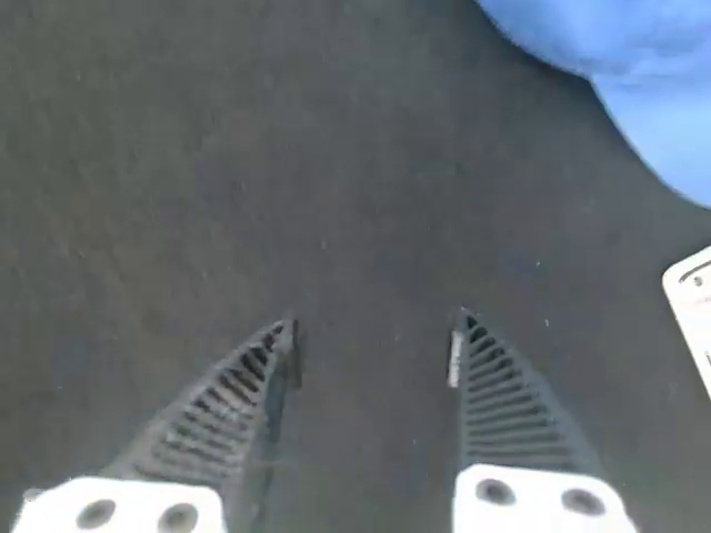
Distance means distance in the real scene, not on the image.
direct distance point (19, 213)–point (44, 188): 1.4 cm.
point (292, 32) range from camera: 22.2 cm.
point (660, 365) z distance from camera: 23.7 cm.
point (548, 330)–point (660, 365) distance: 5.8 cm.
point (203, 312) depth estimate: 21.0 cm.
distance camera to point (96, 39): 21.0 cm.
real distance point (96, 39) to point (292, 32): 8.2 cm.
depth to point (19, 213): 20.1 cm.
